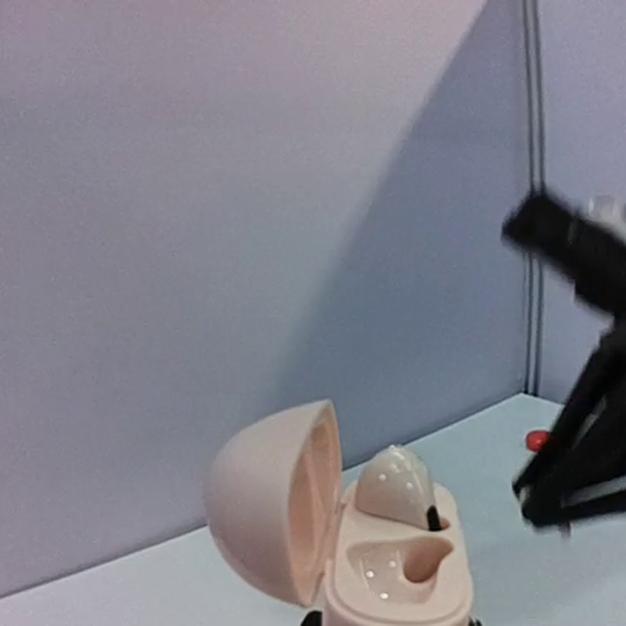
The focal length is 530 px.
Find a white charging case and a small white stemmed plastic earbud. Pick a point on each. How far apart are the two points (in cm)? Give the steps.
White charging case: pixel (390, 582), depth ~ 6.8 cm
Small white stemmed plastic earbud: pixel (393, 492), depth ~ 8.1 cm
Offset in the image plane ~ 1.0 cm
Depth offset = 8.1 - 6.8 = 1.3 cm
Distance = sqrt(offset in the image plane**2 + depth offset**2) = sqrt(1.0**2 + 1.3**2) = 1.6 cm
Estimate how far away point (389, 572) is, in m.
0.07
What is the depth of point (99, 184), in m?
0.46
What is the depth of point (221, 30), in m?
0.50
